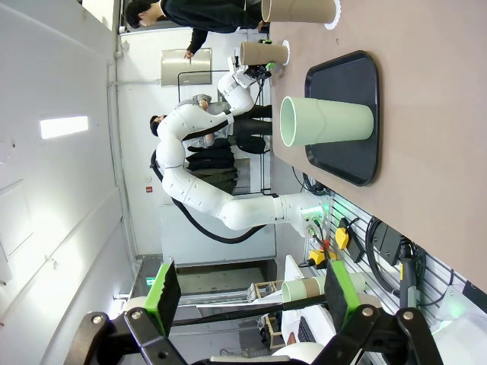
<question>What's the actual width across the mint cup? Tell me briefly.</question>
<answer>Close to 74 mm.</answer>
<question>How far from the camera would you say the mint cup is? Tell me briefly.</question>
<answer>Around 435 mm.</answer>
